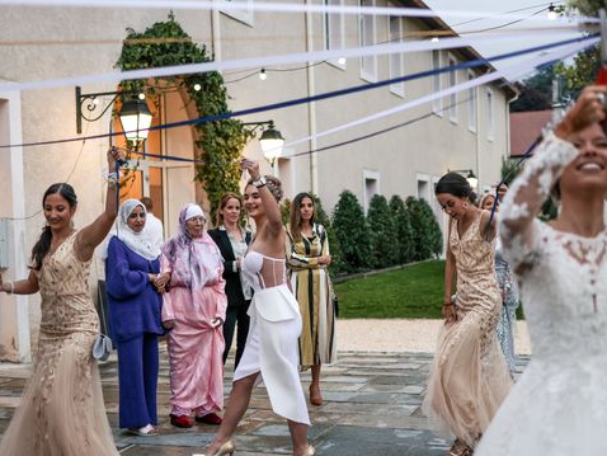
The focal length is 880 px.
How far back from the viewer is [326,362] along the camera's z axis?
326 inches

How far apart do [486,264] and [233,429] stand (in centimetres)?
207

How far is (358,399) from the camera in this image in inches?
327

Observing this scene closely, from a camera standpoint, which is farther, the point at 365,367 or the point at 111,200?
the point at 365,367

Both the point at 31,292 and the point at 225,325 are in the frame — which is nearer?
the point at 31,292

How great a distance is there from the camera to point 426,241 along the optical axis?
92.3ft

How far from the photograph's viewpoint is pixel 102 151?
1214 cm

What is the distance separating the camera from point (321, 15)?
19339mm

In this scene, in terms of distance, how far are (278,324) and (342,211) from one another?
15258mm

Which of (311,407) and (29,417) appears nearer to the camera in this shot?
(29,417)

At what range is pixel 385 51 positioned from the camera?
3.13m

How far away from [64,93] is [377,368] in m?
5.28

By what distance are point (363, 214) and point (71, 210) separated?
16844 millimetres

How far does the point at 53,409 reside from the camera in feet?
17.2

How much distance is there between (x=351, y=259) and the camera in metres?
22.5

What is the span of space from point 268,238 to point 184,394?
2204 millimetres

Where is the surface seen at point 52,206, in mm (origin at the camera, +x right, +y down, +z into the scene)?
(-1543, -132, 5442)

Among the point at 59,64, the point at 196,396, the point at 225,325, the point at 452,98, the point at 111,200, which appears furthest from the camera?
the point at 452,98

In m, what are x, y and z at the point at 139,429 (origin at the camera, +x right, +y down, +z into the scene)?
(-1.32, 1.62, 7.04)

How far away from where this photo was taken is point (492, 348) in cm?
600

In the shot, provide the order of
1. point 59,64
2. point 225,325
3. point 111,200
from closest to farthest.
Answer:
point 111,200 → point 225,325 → point 59,64

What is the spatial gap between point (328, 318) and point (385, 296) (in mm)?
9737

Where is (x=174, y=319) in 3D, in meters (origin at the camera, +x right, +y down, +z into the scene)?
(-1.11, 0.79, 7.56)
